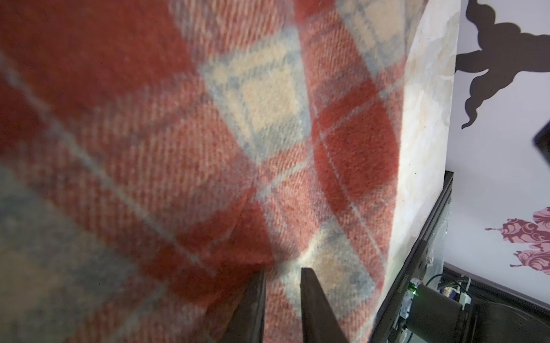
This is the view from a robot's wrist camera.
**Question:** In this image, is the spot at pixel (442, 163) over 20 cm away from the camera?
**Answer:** Yes.

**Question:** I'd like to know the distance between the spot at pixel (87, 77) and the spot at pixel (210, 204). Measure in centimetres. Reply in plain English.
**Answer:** From the spot at pixel (87, 77) to the spot at pixel (210, 204) it is 4.6 cm.

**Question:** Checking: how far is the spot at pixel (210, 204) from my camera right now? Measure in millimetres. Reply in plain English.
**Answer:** Seen from the camera, the spot at pixel (210, 204) lies at a depth of 75 mm.

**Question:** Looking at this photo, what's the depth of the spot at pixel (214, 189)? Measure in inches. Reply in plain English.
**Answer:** Looking through the camera, the spot at pixel (214, 189) is about 2.9 in away.

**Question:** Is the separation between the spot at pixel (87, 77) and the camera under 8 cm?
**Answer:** Yes.

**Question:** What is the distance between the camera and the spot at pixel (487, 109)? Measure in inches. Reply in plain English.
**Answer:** From the viewpoint of this photo, the spot at pixel (487, 109) is 14.8 in away.

